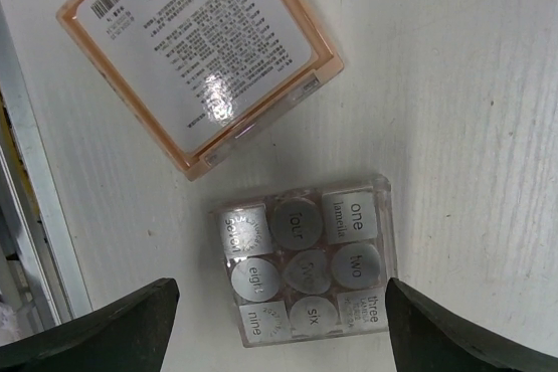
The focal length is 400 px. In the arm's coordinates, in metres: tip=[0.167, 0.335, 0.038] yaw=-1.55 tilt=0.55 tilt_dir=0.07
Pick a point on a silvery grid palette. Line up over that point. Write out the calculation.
Silvery grid palette: at (302, 263)
Where the gripper would land: (282, 275)
Gap right in the image: about 0.007 m
Gap up in the image: about 0.006 m
Image right, in the arm's axes = (cos(yaw), sin(yaw)) = (cos(-1.55), sin(-1.55)) = (0.021, -1.000)
Image up, in the arm's axes = (-sin(yaw), cos(yaw)) = (1.000, 0.021)
Move = gap right * image right + gap up * image up = 0.007 * (0.021, -1.000) + 0.006 * (1.000, 0.021) = (0.006, -0.007) m
Goal = tip + move = (0.167, 0.335) + (0.006, -0.007) = (0.173, 0.328) m
Distance to move = sqrt(0.006^2 + (-0.007)^2) = 0.009 m
Already lined up (within 0.02 m)? 0.009 < 0.02, so yes
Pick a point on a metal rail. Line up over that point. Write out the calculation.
Metal rail: at (25, 198)
Where the gripper would land: (282, 275)
Gap right in the image: about -0.115 m
Gap up in the image: about 0.026 m
Image right, in the arm's axes = (cos(yaw), sin(yaw)) = (cos(-1.55), sin(-1.55)) = (0.021, -1.000)
Image up, in the arm's axes = (-sin(yaw), cos(yaw)) = (1.000, 0.021)
Move = gap right * image right + gap up * image up = -0.115 * (0.021, -1.000) + 0.026 * (1.000, 0.021) = (0.024, 0.116) m
Goal = tip + move = (0.167, 0.335) + (0.024, 0.116) = (0.191, 0.451) m
Distance to move = sqrt(0.024^2 + 0.116^2) = 0.118 m
Already lined up (within 0.02 m)? 0.118 >= 0.02, so no
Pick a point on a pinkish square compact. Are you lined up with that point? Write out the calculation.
Pinkish square compact: at (201, 77)
Where the gripper would land: (282, 275)
Gap right in the image: about -0.027 m
Gap up in the image: about 0.075 m
Image right, in the arm's axes = (cos(yaw), sin(yaw)) = (cos(-1.55), sin(-1.55)) = (0.021, -1.000)
Image up, in the arm's axes = (-sin(yaw), cos(yaw)) = (1.000, 0.021)
Move = gap right * image right + gap up * image up = -0.027 * (0.021, -1.000) + 0.075 * (1.000, 0.021) = (0.074, 0.029) m
Goal = tip + move = (0.167, 0.335) + (0.074, 0.029) = (0.241, 0.364) m
Distance to move = sqrt(0.074^2 + 0.029^2) = 0.079 m
Lined up (within 0.02 m)? 0.079 >= 0.02, so no
